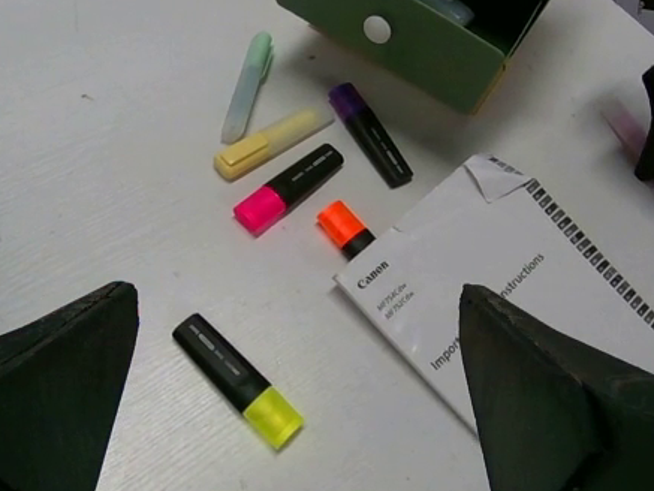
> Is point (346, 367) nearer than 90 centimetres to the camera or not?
yes
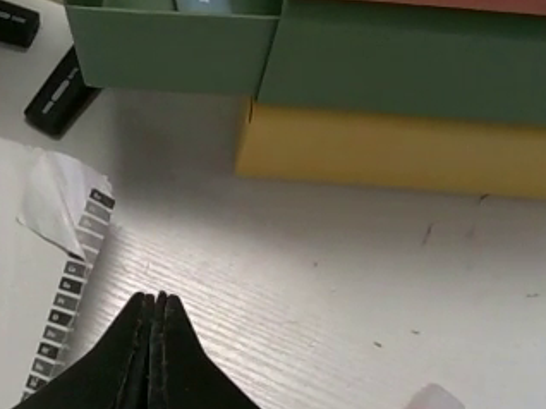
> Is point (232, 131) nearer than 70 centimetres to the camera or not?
yes
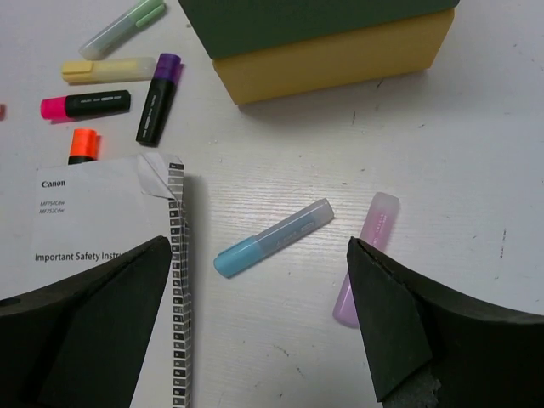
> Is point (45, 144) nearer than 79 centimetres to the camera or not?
yes
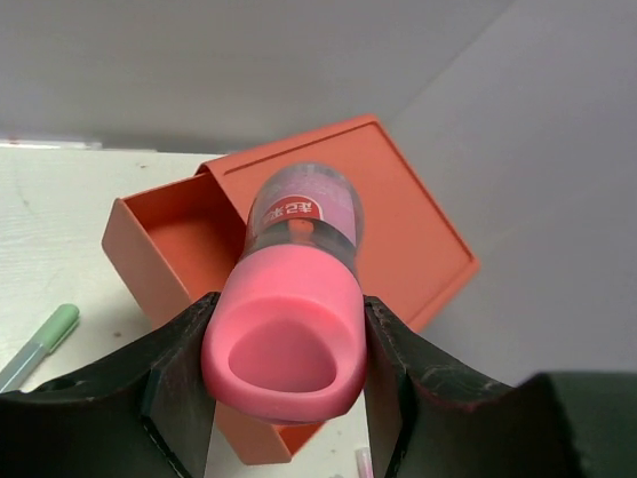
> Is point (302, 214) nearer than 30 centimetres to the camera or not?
yes
